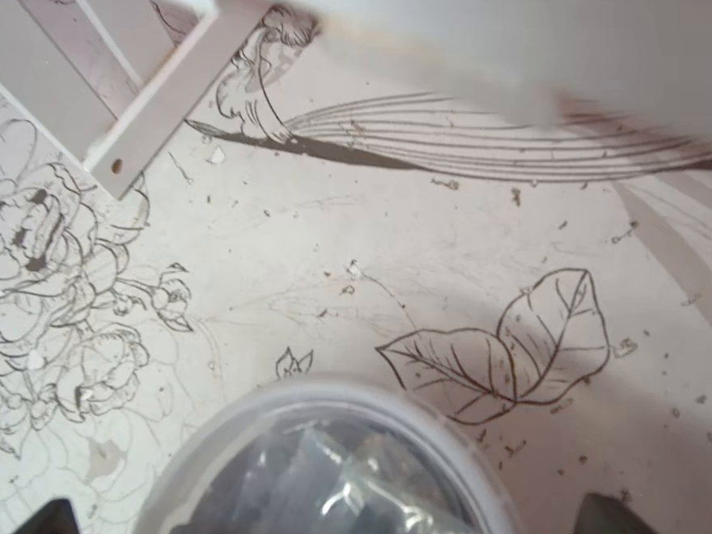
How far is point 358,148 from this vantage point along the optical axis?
0.647ft

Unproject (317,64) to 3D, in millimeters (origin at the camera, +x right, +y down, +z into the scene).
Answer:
(-16, -77, 216)

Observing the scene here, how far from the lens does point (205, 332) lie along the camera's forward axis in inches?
7.08

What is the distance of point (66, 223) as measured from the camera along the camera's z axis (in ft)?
0.676

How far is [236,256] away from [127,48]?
8.0cm

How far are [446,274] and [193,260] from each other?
0.087m

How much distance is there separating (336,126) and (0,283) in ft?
0.454

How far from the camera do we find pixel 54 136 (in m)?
0.174

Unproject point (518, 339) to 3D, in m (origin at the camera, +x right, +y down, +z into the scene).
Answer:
(0.047, 0.019, 0.164)

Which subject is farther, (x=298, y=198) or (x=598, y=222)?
(x=298, y=198)

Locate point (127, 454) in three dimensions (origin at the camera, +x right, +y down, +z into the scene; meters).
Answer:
(-0.071, 0.053, 0.169)

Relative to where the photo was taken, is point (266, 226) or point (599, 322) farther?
point (266, 226)

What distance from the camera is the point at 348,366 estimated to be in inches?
6.63

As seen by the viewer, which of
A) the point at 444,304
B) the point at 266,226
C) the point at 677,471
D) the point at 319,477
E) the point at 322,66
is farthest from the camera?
the point at 322,66

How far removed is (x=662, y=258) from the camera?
16.6cm

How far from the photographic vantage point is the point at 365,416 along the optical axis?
10.0 cm

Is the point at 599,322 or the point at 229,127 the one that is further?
the point at 229,127

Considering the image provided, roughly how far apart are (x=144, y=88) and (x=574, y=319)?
0.167 m

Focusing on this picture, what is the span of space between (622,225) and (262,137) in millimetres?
128

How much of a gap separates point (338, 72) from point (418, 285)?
0.090m

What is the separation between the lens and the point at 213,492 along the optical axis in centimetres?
10.0

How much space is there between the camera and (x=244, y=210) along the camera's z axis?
0.195 m

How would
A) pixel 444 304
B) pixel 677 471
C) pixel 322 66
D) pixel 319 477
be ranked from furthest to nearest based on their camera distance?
1. pixel 322 66
2. pixel 444 304
3. pixel 677 471
4. pixel 319 477
